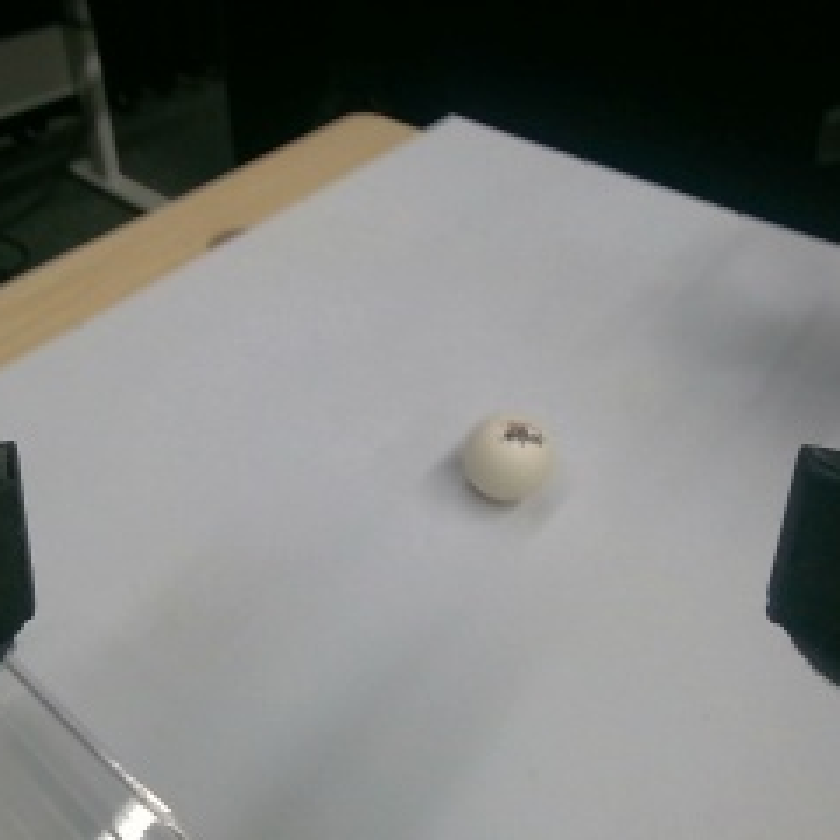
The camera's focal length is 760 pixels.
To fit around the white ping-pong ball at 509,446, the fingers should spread 37 mm.
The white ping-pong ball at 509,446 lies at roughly 334 mm from the camera.
